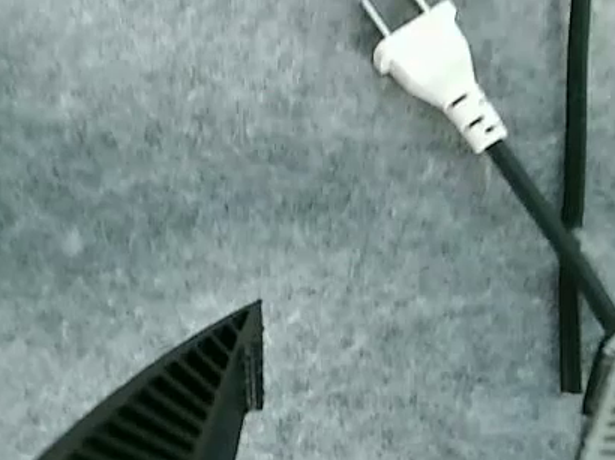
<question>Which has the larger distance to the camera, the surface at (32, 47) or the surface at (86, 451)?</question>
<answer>The surface at (32, 47) is the more distant one.</answer>
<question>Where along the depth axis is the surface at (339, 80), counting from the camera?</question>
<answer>Looks like 187mm.</answer>
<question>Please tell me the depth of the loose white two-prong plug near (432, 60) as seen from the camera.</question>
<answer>177mm, roughly.</answer>
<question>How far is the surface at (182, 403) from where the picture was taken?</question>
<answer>103mm.</answer>
